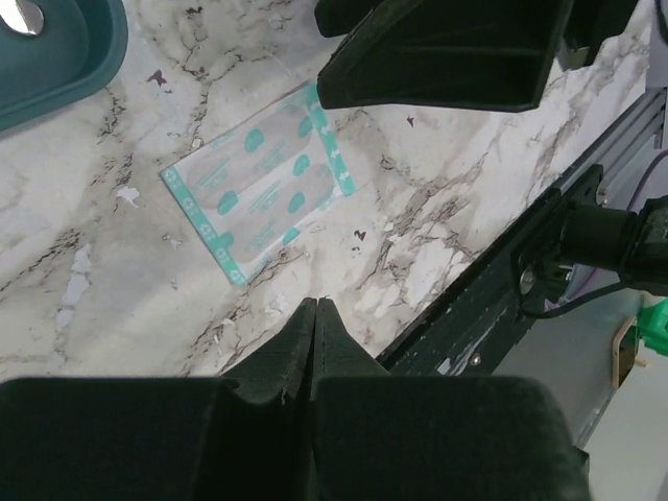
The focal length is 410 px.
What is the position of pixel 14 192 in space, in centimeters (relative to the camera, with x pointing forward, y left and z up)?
(13.8, 11.1, 2.2)

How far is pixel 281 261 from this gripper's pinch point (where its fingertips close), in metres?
0.07

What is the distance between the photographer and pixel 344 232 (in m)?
0.24

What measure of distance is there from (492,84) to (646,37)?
1.687 ft

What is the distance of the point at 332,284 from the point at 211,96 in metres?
0.12

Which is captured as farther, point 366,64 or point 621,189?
point 621,189

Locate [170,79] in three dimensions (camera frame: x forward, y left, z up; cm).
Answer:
(16.2, 6.7, 7.0)

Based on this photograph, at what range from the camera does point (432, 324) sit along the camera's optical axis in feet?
1.09

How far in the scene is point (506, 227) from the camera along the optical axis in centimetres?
37.4

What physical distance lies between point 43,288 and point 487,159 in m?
0.30

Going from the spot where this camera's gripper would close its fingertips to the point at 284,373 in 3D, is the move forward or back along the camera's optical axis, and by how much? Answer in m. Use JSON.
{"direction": "back", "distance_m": 0.068}

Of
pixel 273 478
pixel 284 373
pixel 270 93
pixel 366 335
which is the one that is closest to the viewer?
pixel 273 478

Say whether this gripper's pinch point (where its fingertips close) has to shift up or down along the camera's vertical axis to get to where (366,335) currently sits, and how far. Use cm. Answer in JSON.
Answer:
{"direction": "down", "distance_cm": 3.6}

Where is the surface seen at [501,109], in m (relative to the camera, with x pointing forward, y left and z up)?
(0.147, -0.059, 0.053)

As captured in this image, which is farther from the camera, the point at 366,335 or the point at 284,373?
the point at 366,335

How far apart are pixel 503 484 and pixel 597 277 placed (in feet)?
2.13

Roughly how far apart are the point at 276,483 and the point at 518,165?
36.5 centimetres

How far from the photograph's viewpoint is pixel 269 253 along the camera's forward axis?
21.2cm

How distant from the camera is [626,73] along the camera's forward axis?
1.588 feet

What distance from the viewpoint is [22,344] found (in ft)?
0.49

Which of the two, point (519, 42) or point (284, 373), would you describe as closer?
point (284, 373)

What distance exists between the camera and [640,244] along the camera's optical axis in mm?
364

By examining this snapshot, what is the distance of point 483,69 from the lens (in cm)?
14.6

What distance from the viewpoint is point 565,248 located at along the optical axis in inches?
16.79

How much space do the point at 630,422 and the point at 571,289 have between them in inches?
28.30

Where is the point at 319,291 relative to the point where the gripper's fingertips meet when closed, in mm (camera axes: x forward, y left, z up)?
(92, 4, -2)

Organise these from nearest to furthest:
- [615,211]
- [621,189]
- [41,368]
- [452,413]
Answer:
[452,413], [41,368], [615,211], [621,189]
